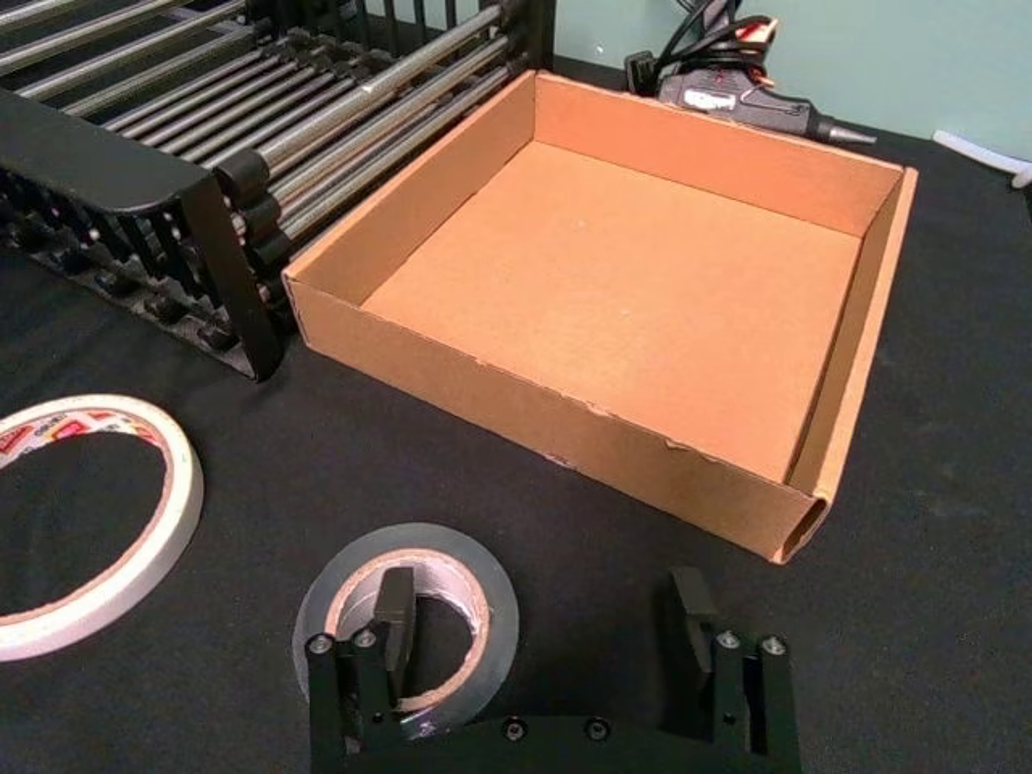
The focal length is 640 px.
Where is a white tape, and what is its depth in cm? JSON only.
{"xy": [34, 632], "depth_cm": 18.0}
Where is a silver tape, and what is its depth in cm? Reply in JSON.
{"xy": [457, 573], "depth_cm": 18.6}
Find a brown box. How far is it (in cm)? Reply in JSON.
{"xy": [639, 286], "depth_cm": 28.9}
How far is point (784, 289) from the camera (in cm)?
29.0
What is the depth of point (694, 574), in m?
0.177
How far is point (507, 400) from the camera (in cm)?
21.8
